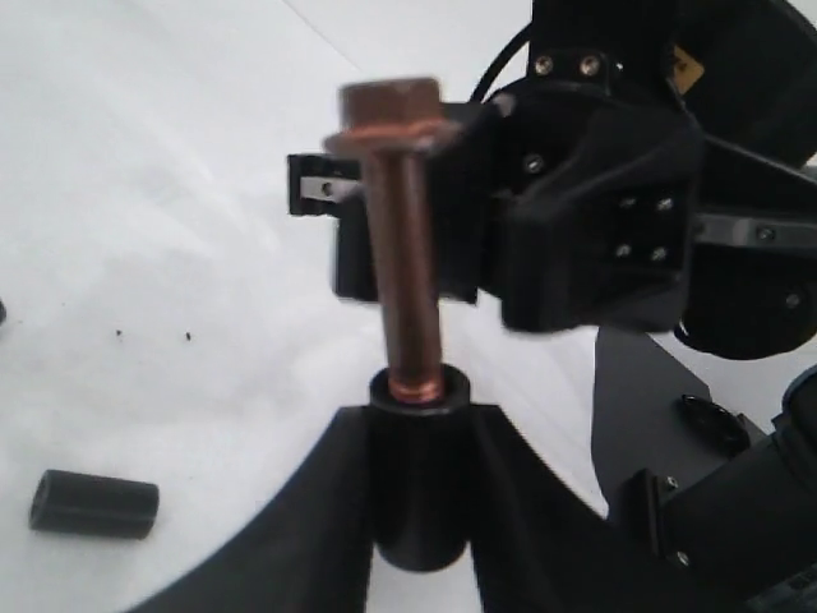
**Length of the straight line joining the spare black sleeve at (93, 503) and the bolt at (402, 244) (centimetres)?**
About 15.4 centimetres.

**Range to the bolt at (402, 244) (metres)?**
Approximately 0.091 metres.

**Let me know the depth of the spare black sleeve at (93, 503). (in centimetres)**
Estimated at 19.0 centimetres.

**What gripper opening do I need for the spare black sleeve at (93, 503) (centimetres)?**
I'd estimate 1.8 centimetres.

